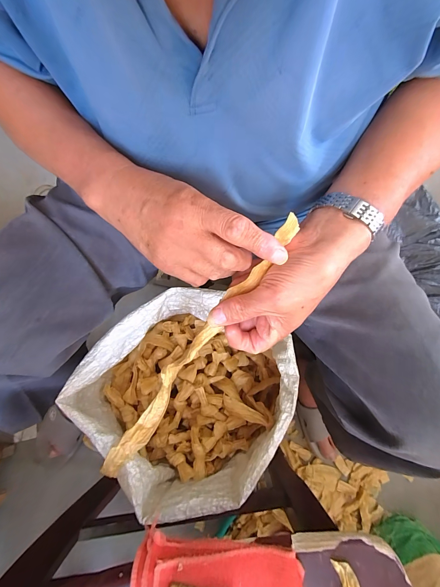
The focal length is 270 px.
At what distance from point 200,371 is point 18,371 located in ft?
0.89

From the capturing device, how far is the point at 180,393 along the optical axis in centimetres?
45.5

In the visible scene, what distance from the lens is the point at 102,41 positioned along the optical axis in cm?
18.4

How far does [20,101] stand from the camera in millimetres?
262

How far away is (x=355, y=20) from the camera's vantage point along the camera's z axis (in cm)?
16.1

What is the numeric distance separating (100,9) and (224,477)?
510 mm

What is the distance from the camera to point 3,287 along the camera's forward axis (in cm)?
29.0

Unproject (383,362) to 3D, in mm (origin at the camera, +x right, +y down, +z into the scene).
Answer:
(172, 73, 285)

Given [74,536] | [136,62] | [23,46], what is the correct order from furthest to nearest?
[74,536], [23,46], [136,62]

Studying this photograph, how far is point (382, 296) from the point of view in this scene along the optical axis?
30.1 centimetres

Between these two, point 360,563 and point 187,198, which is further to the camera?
point 360,563

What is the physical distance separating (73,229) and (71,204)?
3.6 cm

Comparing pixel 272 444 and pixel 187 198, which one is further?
pixel 272 444

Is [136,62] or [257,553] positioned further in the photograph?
[257,553]

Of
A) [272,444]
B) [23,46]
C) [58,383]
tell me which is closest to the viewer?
[23,46]

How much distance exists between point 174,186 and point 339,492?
0.79m

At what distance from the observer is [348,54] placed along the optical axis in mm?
177

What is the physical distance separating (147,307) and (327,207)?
0.28 meters

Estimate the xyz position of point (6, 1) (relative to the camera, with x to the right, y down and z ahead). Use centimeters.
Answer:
(-14.5, -19.7, 18.3)

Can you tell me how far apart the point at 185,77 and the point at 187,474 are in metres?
0.50

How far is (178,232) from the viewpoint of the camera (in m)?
0.21

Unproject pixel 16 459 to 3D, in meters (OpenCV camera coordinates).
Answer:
(-0.500, 0.407, 0.665)

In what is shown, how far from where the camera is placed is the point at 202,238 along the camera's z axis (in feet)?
0.70
